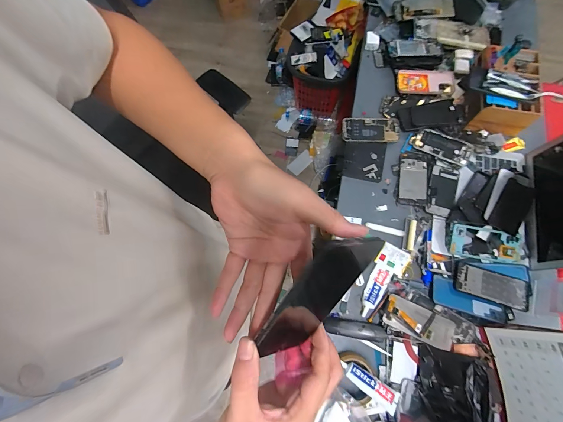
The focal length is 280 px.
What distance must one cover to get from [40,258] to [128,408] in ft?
0.438

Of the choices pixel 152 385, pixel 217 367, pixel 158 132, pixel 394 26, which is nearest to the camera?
pixel 152 385

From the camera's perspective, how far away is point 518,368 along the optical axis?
0.558m

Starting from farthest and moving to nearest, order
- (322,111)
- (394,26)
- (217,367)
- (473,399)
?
1. (322,111)
2. (394,26)
3. (473,399)
4. (217,367)

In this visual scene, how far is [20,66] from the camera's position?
18.1 centimetres

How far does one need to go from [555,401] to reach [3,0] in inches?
34.03

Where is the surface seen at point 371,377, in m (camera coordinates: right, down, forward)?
(0.187, 0.345, 0.582)

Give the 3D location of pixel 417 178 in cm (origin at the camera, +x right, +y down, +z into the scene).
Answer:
(37.1, -8.8, 76.4)

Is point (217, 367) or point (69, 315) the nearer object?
point (69, 315)

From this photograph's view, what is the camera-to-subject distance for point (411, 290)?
2.227ft

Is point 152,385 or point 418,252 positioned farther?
point 418,252

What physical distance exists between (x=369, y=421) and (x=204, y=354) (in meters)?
0.484

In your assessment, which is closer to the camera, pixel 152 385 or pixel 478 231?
pixel 152 385

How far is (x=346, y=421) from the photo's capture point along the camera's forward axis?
57.4cm

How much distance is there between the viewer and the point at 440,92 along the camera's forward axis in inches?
32.64

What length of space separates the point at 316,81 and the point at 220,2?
92.2 cm

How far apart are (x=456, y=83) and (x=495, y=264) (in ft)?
1.752

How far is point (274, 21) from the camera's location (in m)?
1.864

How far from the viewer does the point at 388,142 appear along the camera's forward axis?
796 mm

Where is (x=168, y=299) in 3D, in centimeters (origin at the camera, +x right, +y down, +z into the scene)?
(-10.4, 8.2, 25.9)

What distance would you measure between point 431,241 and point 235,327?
0.616m

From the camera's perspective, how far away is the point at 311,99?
1.526 m

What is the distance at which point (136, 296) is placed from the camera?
8.78 inches
